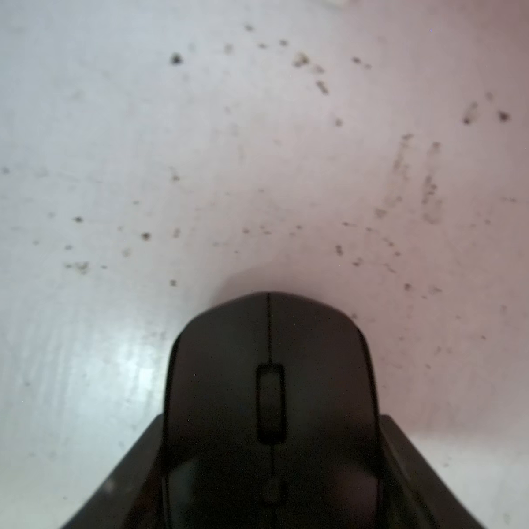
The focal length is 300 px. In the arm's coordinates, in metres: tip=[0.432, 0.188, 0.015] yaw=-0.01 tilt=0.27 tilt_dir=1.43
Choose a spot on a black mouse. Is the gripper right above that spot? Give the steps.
Black mouse: pixel (271, 448)
Where the gripper would land: (282, 422)
Error right in the image ≈ -0.003 m
Error up in the image ≈ 0.017 m (as if seen from straight overhead; perspective puts the point's pixel below the landing spot)
Image right, in the arm's axes = (cos(yaw), sin(yaw)) = (cos(-0.01), sin(-0.01)) = (1.000, -0.010)
Image up, in the arm's axes = (-sin(yaw), cos(yaw)) = (0.010, 1.000)
Move = error right * image right + error up * image up = -0.003 * (1.000, -0.010) + 0.017 * (0.010, 1.000) = (-0.003, 0.017) m
Target = tip + move = (0.432, 0.188) + (-0.003, 0.017) = (0.429, 0.205) m
Length of the move = sqrt((-0.003)^2 + 0.017^2) = 0.017 m
Lined up (within 0.02 m)? 0.017 < 0.02, so yes
